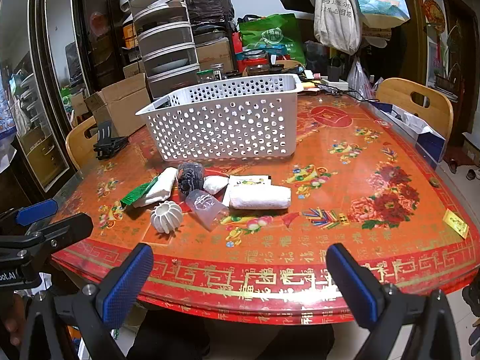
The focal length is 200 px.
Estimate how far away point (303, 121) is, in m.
0.48
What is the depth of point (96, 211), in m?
0.33
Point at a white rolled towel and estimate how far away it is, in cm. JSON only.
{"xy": [259, 198], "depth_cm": 25.0}
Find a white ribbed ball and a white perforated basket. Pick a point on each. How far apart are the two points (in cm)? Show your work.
White ribbed ball: pixel (166, 217), depth ≈ 23.7 cm
White perforated basket: pixel (225, 123), depth ≈ 31.3 cm
Gap in the image plane ≈ 15.2 cm
Depth gap = 31.3 − 23.7 = 7.6 cm
Distance = √(gap in the image plane² + depth gap²) = √(15.2² + 7.6²) = 17.0 cm
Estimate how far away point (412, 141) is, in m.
0.35
